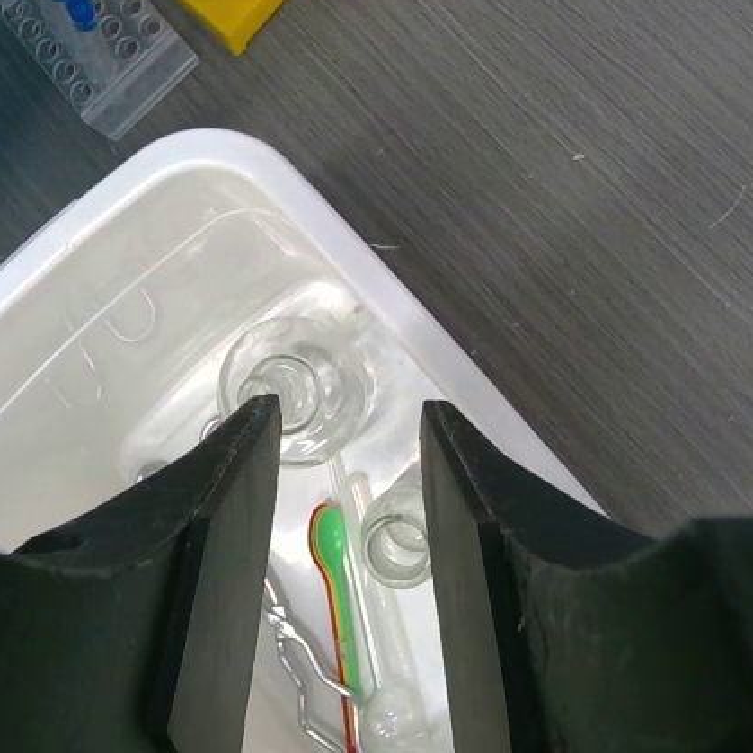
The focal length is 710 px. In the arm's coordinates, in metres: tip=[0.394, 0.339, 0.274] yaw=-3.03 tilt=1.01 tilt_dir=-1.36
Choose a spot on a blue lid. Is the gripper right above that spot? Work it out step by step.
Blue lid: at (78, 6)
Spot straight below the gripper: (427, 417)
Error right in the picture: about -0.171 m
Error up in the picture: about 0.211 m
Picture right, in the arm's axes = (cos(yaw), sin(yaw)) = (cos(-3.03), sin(-3.03)) = (-0.994, -0.111)
Picture up, in the arm's axes = (-sin(yaw), cos(yaw)) = (0.111, -0.994)
Move = error right * picture right + error up * picture up = -0.171 * (-0.994, -0.111) + 0.211 * (0.111, -0.994) = (0.193, -0.191) m
New position = tip + move = (0.394, 0.339) + (0.193, -0.191) = (0.587, 0.148) m
Length of the move = sqrt(0.193^2 + (-0.191)^2) = 0.272 m
Lined up (within 0.02 m)? 0.272 >= 0.02, so no
